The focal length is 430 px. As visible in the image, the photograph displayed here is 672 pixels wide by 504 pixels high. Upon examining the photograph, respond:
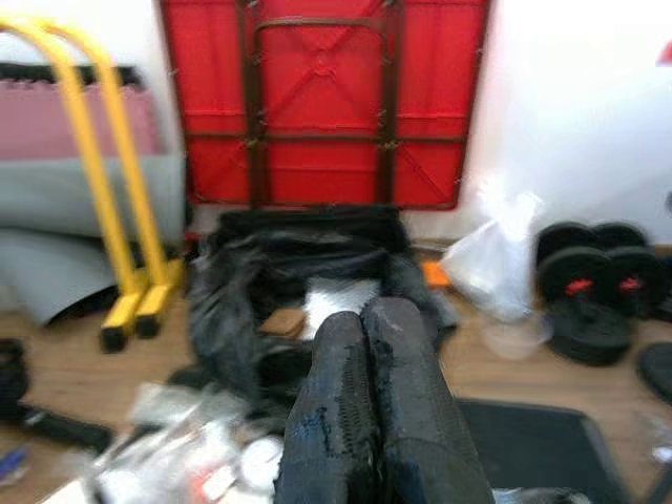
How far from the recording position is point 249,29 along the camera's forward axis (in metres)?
1.074

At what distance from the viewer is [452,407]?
0.068m

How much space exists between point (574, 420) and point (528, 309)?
32.8 centimetres

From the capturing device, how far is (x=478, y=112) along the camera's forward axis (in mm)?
1246

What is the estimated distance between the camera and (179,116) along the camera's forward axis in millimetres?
1218

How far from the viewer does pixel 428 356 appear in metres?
0.076

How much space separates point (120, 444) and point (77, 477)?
83 mm

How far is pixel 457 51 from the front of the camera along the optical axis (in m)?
1.119

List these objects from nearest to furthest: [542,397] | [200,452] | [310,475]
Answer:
[310,475]
[200,452]
[542,397]

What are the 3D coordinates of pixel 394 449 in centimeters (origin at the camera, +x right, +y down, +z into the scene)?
(0.7, 2.9, 6.2)

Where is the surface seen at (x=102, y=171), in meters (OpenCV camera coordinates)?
(-0.586, -0.197, 1.019)

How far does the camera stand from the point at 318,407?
68 mm

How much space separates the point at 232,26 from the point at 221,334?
81.2cm

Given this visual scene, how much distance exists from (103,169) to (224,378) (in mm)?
620

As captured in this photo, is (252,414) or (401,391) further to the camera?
(252,414)

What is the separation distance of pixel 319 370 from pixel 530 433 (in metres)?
0.952

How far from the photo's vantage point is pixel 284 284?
101.3 centimetres

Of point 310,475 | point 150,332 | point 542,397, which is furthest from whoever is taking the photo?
point 150,332

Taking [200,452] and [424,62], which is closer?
[200,452]

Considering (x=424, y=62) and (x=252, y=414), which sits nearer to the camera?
(x=252, y=414)

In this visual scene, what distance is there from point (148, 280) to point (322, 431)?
4.266 feet

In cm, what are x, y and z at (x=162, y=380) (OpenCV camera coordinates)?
(-42.1, 29.8, 97.9)

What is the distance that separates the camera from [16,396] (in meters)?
0.715
